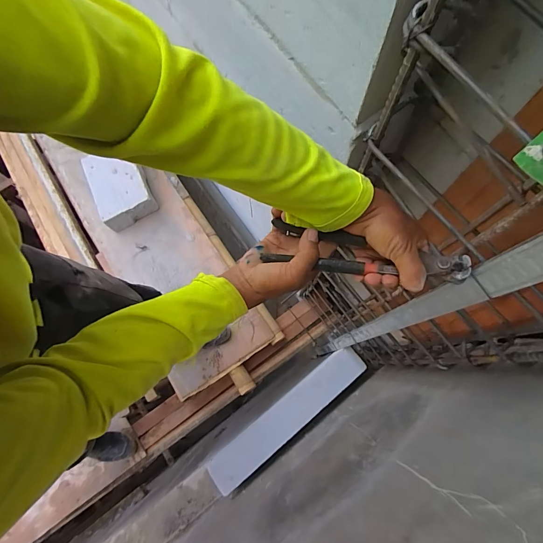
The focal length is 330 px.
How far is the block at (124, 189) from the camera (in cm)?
134.9
